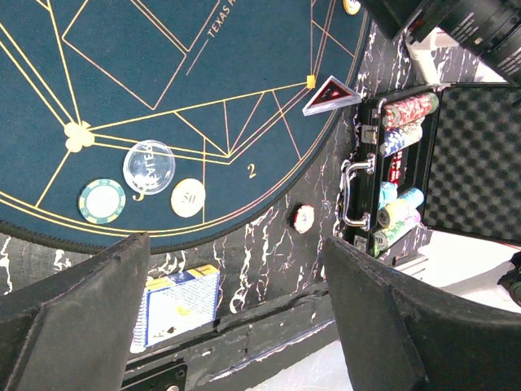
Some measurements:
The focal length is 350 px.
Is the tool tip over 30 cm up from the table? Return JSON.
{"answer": false}
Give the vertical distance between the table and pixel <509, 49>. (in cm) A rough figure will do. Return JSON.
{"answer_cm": 20}
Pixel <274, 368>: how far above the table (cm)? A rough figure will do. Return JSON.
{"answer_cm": 0}
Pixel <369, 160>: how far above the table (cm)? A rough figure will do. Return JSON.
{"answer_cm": 3}
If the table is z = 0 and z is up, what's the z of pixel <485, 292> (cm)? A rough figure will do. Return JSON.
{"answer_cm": 21}
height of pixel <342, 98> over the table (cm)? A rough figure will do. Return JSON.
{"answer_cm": 5}
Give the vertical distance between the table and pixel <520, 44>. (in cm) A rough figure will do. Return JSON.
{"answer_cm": 20}
